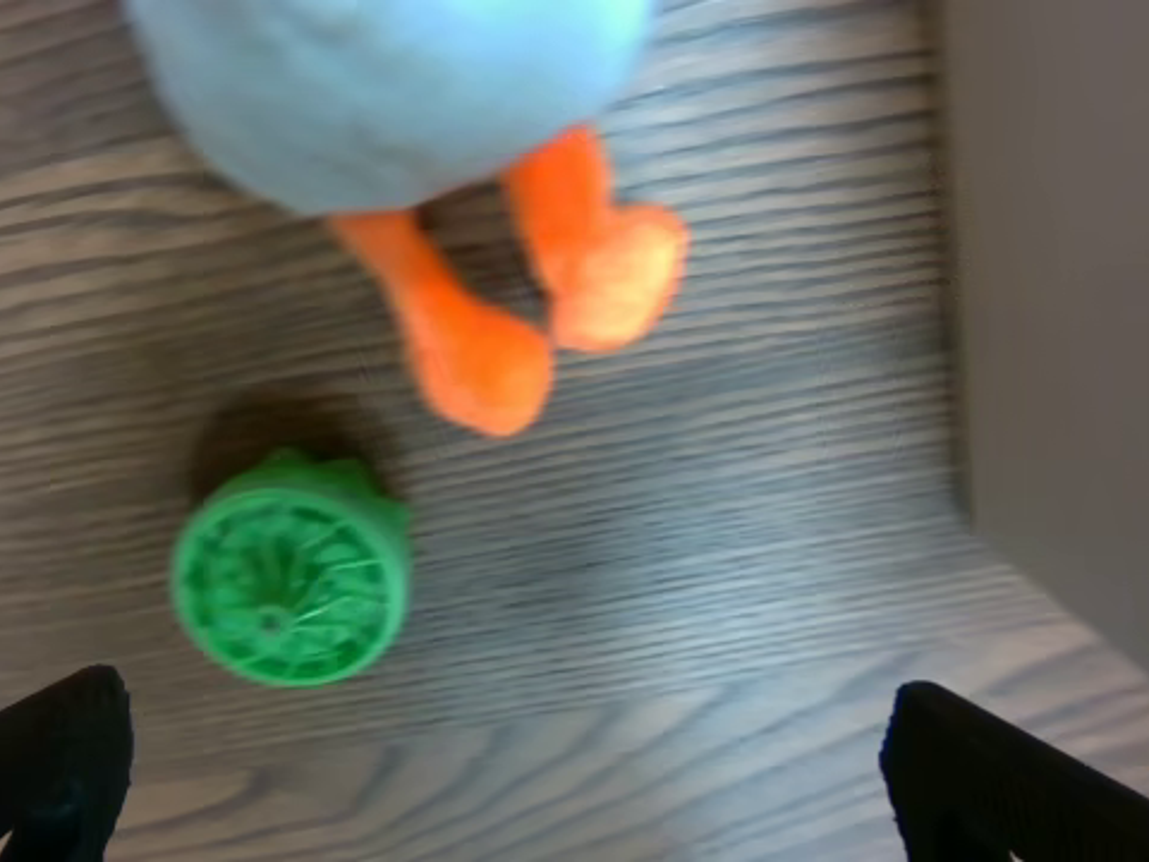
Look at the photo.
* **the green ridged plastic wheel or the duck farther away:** The green ridged plastic wheel
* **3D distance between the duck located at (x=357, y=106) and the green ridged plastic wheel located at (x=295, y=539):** 0.095 metres
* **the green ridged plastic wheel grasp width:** 0.050 metres
